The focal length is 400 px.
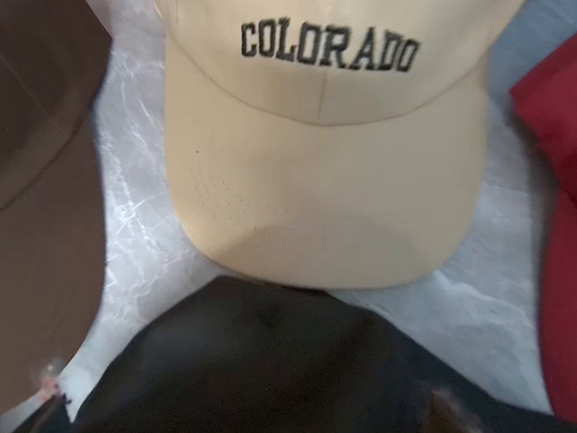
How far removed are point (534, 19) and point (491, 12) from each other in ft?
0.20

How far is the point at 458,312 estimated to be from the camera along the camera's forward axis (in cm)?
21.4

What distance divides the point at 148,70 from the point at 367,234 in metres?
0.15

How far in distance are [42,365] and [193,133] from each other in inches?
5.20

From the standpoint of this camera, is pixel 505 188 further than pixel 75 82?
Yes

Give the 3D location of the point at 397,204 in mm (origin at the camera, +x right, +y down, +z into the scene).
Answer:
(56, -6, 216)

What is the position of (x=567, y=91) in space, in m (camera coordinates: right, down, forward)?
(0.122, -0.052, 0.185)

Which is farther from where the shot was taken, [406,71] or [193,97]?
[193,97]

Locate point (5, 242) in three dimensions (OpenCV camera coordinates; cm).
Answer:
(-14.2, 1.2, 18.6)

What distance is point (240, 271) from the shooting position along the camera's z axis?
0.20m

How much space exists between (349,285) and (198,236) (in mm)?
80

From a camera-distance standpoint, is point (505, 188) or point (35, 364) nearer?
point (35, 364)

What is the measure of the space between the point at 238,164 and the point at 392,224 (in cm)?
8.5

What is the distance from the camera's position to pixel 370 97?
189 millimetres

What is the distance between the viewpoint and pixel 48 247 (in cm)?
19.6

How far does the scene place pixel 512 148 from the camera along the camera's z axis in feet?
0.73

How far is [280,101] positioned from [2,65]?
0.13m

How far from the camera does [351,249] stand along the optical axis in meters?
0.21

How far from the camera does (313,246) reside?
0.671 ft

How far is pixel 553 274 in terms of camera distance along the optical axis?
20.8 centimetres

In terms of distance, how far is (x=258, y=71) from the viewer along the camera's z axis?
18.2 centimetres
